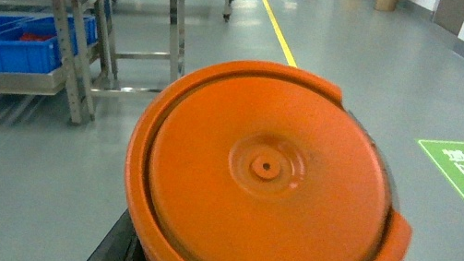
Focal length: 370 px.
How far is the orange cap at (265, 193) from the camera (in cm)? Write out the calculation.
Physical span ~ 4.5 cm
Edge pixels: (138, 237), (378, 155)
Span in pixels = sqrt((378 - 138)**2 + (237 - 155)**2) = 254 px
Depth = focal length * physical span / span in pixels = 370 * 4.5 / 254 = 6.6 cm
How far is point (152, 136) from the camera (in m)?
0.067
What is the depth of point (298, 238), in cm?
6.3
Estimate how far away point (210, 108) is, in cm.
6.8
